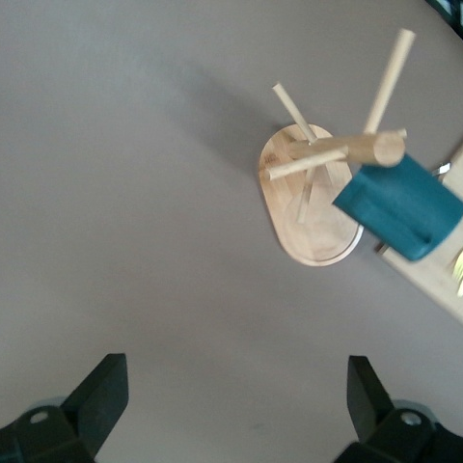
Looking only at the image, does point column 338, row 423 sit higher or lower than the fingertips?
Lower.
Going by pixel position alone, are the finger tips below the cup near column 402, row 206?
Yes.
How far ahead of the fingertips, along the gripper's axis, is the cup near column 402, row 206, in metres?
0.152 m.
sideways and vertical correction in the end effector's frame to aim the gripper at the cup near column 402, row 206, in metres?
0.128 m to the right, 0.073 m up.
